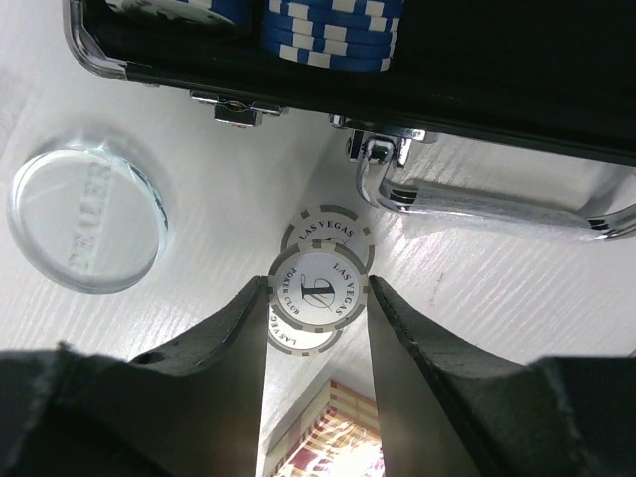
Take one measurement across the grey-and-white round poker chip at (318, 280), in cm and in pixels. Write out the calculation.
Real span ≈ 3.7 cm
Opposite edges: (318, 240), (318, 332)
Span in the image = 332 - 240 = 92 px
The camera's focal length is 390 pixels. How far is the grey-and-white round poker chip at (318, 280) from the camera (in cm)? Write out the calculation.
Depth = focal length * real span / span in the image = 390 * 3.7 / 92 = 15.7 cm
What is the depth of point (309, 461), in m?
0.186
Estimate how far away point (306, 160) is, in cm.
15.6
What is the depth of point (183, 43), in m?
0.109
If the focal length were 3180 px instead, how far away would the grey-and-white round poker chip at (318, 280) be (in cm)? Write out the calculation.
Depth = focal length * real span / span in the image = 3180 * 3.7 / 92 = 127.9 cm
